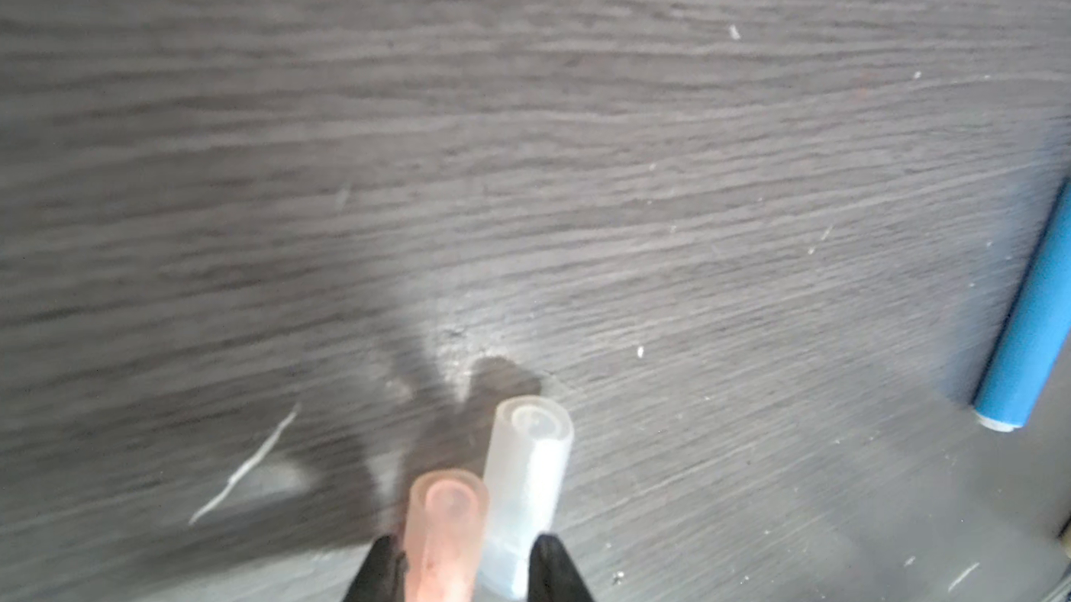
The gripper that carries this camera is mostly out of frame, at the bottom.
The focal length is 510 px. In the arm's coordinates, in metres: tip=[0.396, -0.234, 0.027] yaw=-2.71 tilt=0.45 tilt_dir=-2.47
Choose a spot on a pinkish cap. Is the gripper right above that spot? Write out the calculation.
Pinkish cap: pixel (441, 554)
Spot straight below the gripper: (456, 570)
Error right in the picture ~ -0.002 m
Error up in the picture ~ 0.003 m
Picture right, in the arm's axes = (cos(yaw), sin(yaw)) = (cos(-2.71), sin(-2.71)) = (-0.908, -0.418)
Picture up, in the arm's axes = (-sin(yaw), cos(yaw)) = (0.418, -0.908)
Move = error right * picture right + error up * picture up = -0.002 * (-0.908, -0.418) + 0.003 * (0.418, -0.908) = (0.003, -0.002) m
Target = tip + move = (0.396, -0.234) + (0.003, -0.002) = (0.399, -0.236) m
Length of the move = sqrt(0.003**2 + (-0.002)**2) = 0.004 m
Lined up (within 0.02 m)? 0.004 < 0.02, so yes
